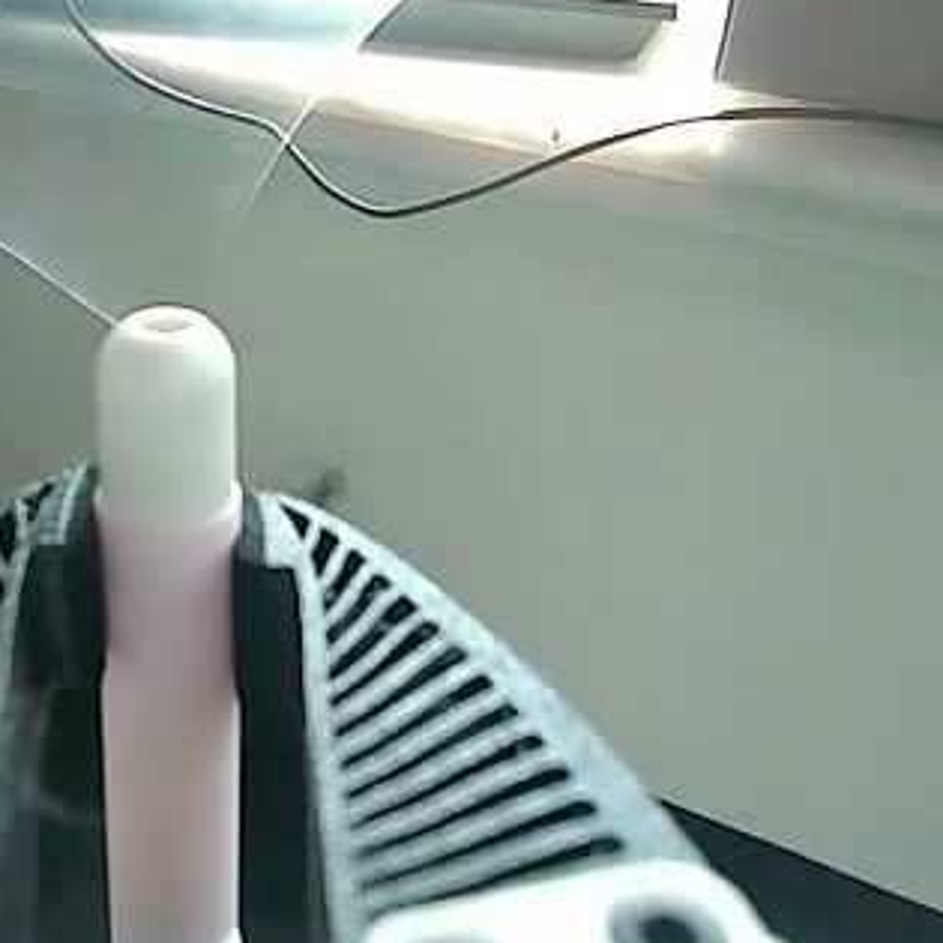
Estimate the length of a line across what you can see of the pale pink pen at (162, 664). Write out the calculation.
Physical span: about 1.3 cm
Opposite edges: (106, 664), (232, 664)
Span in pixels = 232 - 106 = 126 px
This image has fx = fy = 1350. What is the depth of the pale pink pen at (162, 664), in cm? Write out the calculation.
Distance = focal length * physical span / span in pixels = 1350 * 1.3 / 126 = 13.9 cm
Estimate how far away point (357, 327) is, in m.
0.50
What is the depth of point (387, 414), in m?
0.51
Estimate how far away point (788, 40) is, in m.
0.42
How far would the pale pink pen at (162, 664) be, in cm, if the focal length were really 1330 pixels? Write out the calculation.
Distance = focal length * physical span / span in pixels = 1330 * 1.3 / 126 = 13.7 cm
